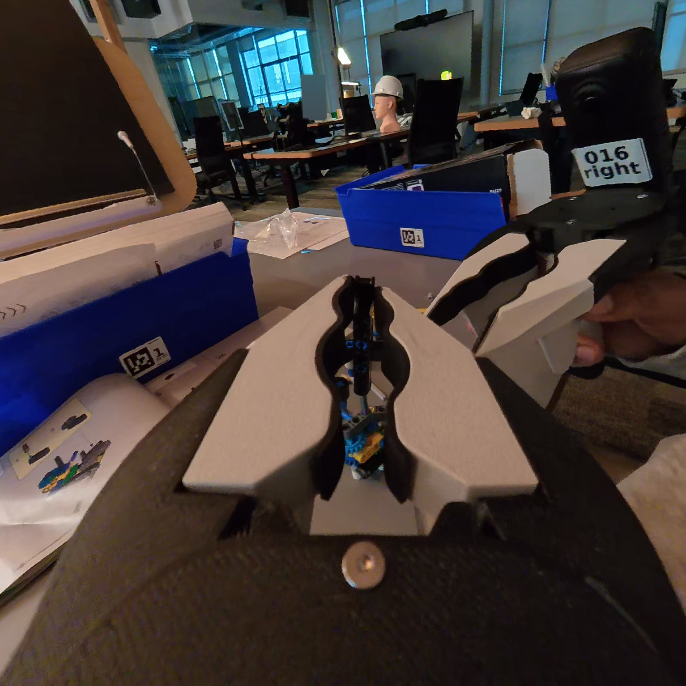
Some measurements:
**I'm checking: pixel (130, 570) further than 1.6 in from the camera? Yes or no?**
Yes.

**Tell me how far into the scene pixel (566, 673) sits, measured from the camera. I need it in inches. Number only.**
1.6

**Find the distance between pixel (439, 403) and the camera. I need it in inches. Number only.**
3.2

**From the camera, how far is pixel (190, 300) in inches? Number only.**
14.8

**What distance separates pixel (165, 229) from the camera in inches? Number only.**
13.6

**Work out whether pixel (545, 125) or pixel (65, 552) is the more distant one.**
pixel (545, 125)

